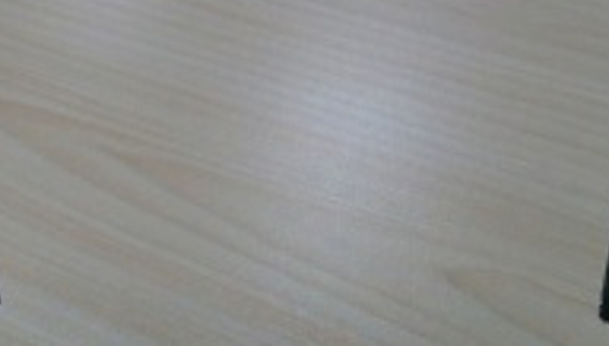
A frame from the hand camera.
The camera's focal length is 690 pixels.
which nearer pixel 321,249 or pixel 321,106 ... pixel 321,249
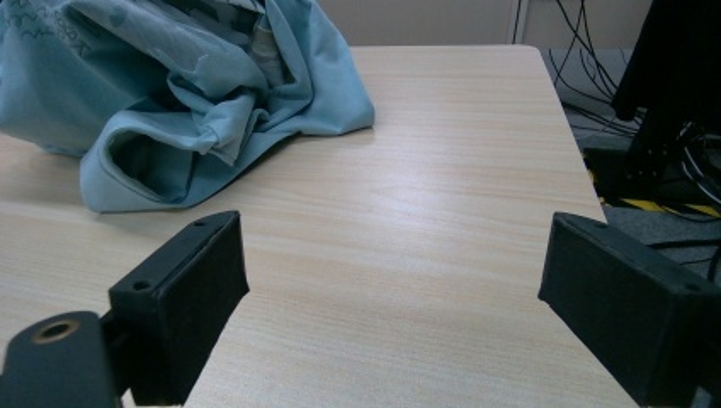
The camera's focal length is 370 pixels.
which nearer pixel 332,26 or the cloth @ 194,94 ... cloth @ 194,94
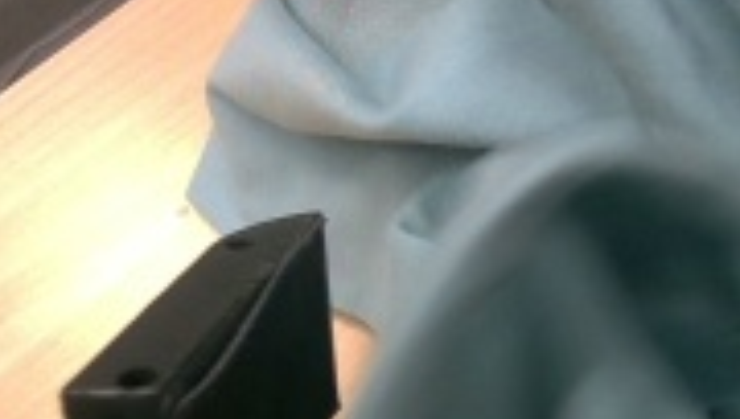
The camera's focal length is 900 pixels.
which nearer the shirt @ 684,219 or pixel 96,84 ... shirt @ 684,219
